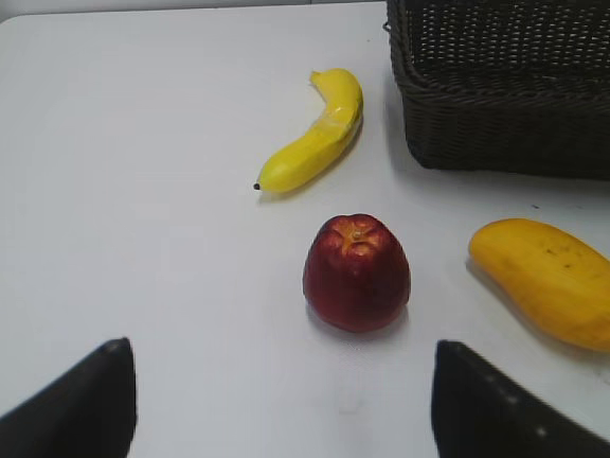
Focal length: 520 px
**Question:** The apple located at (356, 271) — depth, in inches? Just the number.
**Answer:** 12.1

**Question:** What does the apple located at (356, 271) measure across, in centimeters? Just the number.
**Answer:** 6.9

